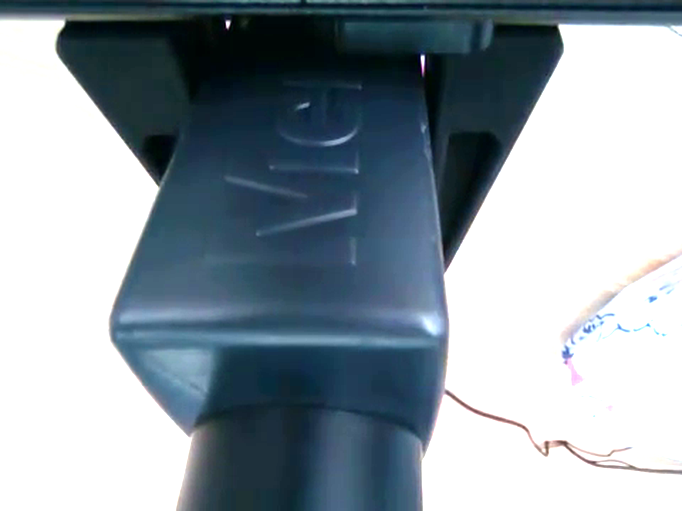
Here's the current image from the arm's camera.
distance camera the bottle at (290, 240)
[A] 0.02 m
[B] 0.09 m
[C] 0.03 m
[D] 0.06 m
D
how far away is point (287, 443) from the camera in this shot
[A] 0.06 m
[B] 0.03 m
A
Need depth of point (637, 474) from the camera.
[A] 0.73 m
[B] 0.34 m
A
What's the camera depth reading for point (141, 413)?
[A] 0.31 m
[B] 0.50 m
B
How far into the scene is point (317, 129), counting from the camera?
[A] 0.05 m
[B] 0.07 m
B
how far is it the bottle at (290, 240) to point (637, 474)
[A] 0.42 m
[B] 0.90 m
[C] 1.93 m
B
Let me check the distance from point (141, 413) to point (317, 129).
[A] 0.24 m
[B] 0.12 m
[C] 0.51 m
C
